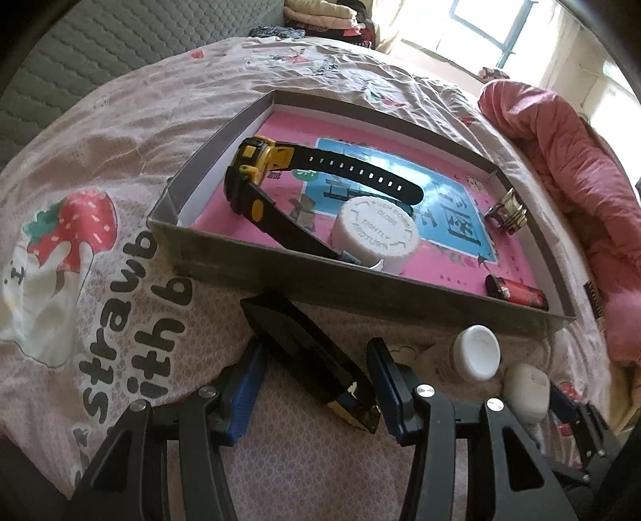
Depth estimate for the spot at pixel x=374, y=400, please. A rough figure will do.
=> 4 in
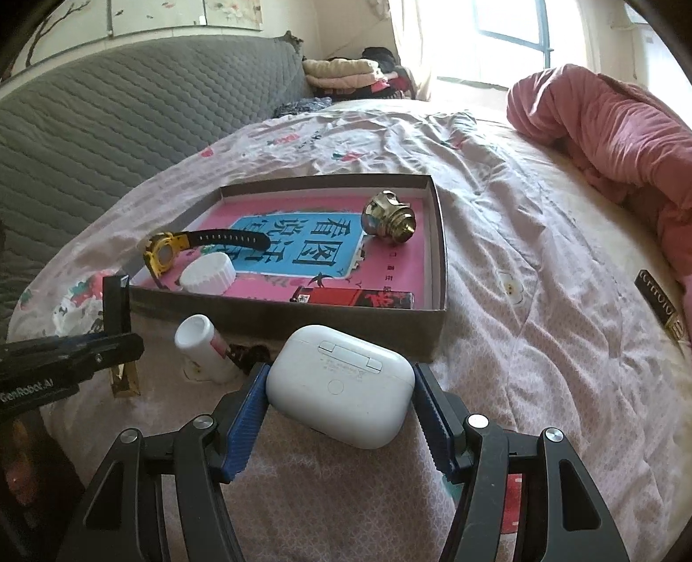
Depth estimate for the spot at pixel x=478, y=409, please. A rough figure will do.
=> 5 in
